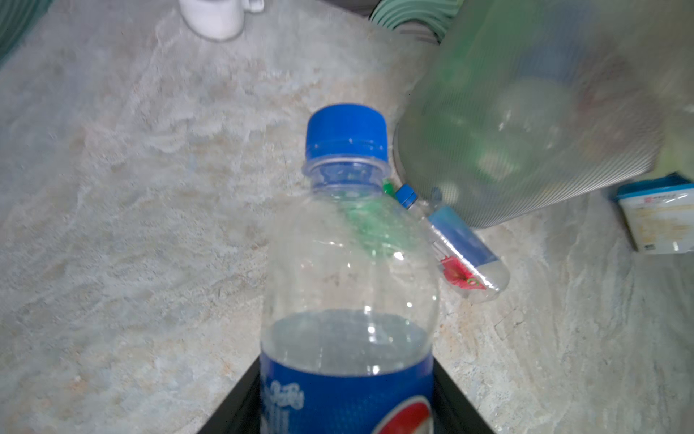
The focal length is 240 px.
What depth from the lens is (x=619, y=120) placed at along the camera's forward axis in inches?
6.15

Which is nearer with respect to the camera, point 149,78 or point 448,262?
point 448,262

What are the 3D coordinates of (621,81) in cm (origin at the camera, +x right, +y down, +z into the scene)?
(16.3, -7.8, 14.2)

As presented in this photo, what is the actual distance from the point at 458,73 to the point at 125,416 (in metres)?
0.412

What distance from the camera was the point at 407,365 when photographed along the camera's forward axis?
0.214ft

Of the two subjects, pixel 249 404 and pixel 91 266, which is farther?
pixel 91 266

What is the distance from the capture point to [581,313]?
36.1cm

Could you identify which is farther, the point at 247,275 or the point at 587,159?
the point at 247,275

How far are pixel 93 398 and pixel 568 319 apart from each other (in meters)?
0.559

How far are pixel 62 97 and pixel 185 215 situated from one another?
18.9 centimetres

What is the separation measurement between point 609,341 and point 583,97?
39.0cm

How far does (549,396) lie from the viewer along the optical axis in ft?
1.010

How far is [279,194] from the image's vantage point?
30.1 centimetres

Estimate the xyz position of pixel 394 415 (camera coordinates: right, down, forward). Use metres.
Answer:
(0.013, 0.045, 0.062)

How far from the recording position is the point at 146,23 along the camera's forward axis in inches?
12.96

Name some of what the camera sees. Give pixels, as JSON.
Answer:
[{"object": "blue-labelled bottle", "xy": [349, 286]}]

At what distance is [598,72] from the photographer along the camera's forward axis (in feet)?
0.482

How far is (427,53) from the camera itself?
0.458 metres
